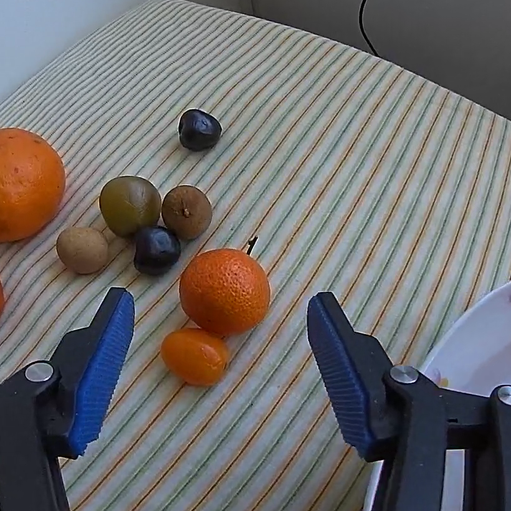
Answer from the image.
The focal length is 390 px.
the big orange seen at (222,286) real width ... 3.6 cm
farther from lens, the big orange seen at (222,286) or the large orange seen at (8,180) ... the large orange
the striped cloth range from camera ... 19.3 cm
